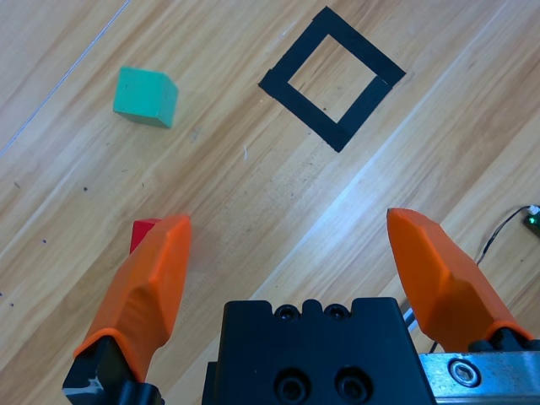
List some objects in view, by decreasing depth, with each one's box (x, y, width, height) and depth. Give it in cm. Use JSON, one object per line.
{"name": "black tape square", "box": [259, 7, 146, 145], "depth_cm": 32.4}
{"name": "green cube", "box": [113, 67, 65, 61], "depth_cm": 28.6}

